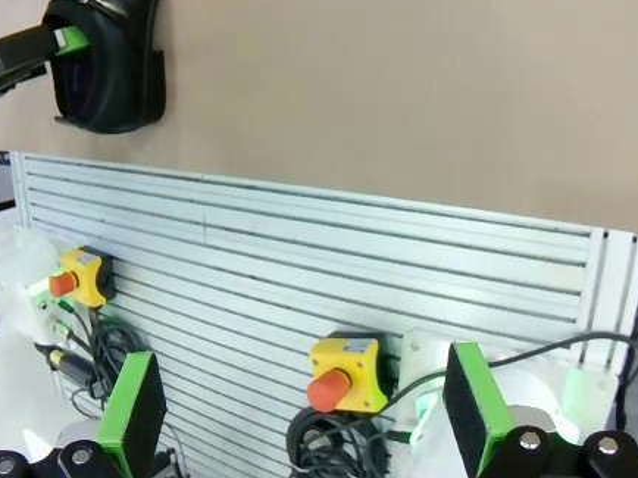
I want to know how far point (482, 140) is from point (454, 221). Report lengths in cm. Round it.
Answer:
18 cm
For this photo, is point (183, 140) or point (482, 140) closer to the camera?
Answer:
point (482, 140)
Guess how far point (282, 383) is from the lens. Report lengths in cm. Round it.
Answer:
72 cm
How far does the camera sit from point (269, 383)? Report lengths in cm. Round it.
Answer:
74 cm
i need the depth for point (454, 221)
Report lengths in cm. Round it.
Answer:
53 cm
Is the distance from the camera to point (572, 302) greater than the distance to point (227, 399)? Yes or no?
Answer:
no
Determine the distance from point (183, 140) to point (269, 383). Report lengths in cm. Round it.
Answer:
39 cm
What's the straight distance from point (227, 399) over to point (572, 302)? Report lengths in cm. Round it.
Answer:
53 cm
